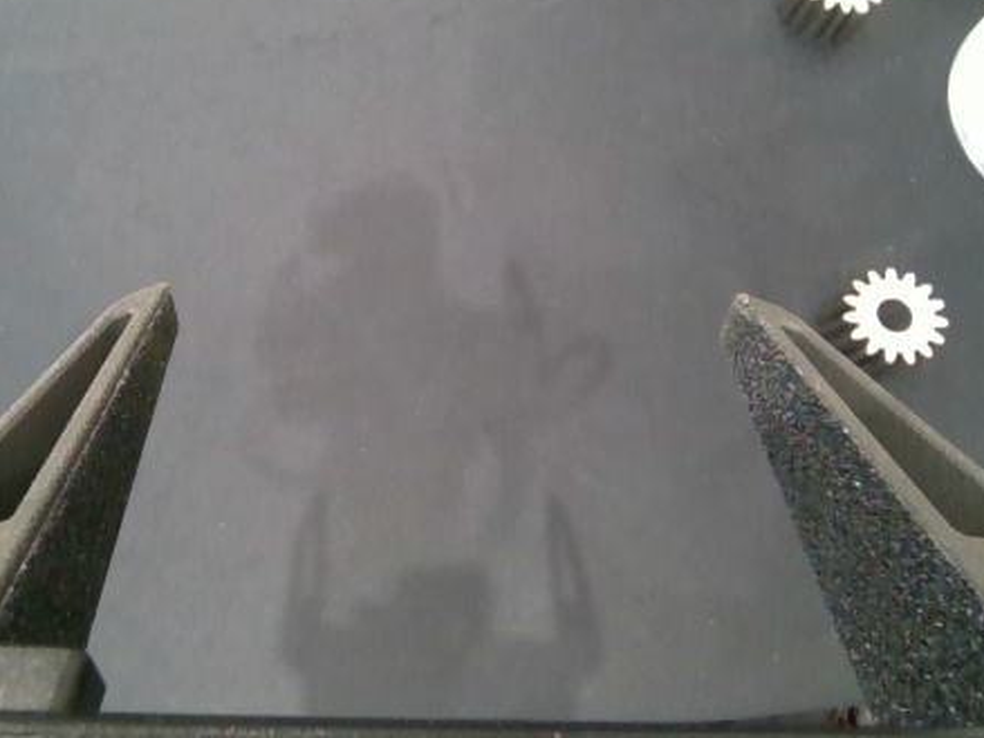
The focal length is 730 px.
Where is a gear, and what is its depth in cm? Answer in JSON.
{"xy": [911, 342], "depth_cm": 30.0}
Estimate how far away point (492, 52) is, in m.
0.375
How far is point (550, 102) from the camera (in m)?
0.366
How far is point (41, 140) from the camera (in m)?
0.377
